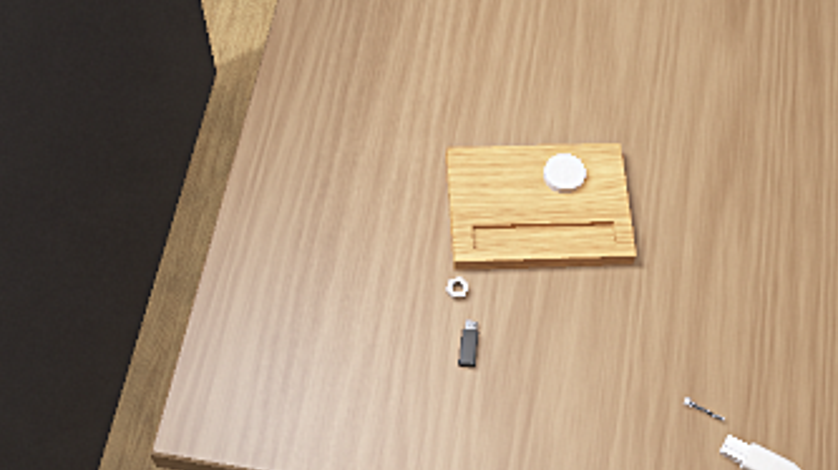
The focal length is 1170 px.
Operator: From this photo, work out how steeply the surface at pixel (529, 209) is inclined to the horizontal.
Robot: 2°
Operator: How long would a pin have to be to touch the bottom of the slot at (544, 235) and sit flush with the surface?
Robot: 0.006m
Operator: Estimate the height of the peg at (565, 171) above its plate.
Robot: 0.007m
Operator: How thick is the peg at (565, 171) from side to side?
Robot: 0.027m
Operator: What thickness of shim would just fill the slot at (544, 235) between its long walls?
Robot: 0.018m
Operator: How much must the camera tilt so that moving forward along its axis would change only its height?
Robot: 29°
